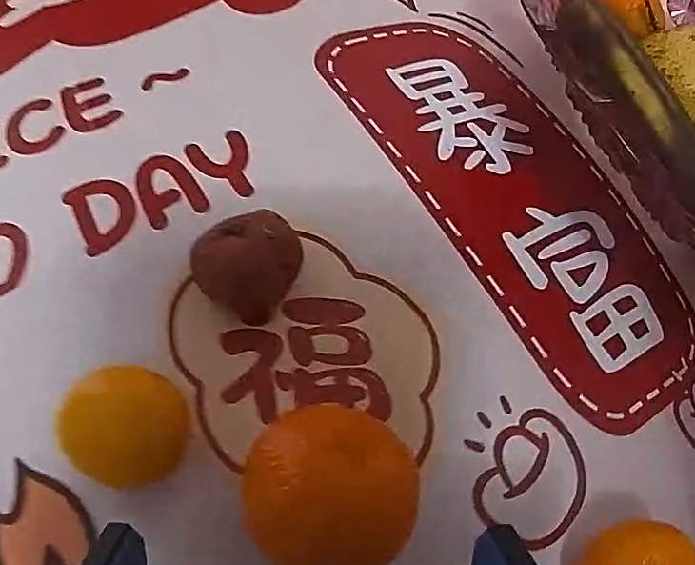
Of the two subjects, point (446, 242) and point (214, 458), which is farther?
point (446, 242)

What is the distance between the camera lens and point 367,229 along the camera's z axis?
206mm

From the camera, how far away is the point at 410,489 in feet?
0.436

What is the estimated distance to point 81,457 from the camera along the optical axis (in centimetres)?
13.0

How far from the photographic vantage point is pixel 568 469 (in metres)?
0.176

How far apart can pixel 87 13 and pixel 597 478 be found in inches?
11.59

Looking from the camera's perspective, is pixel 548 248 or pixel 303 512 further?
pixel 548 248

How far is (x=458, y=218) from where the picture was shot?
216 millimetres

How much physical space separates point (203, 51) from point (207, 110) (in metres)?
0.039

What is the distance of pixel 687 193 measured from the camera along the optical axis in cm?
16.5

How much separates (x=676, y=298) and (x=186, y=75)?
8.86 inches

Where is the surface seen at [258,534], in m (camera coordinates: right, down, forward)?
(-0.020, 0.058, 0.126)

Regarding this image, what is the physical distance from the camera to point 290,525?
121mm

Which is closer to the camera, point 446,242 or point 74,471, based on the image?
point 74,471

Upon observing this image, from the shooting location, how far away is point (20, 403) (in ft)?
0.500

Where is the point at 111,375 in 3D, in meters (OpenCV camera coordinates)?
(-0.059, 0.022, 0.136)

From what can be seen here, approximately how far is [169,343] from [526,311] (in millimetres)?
122
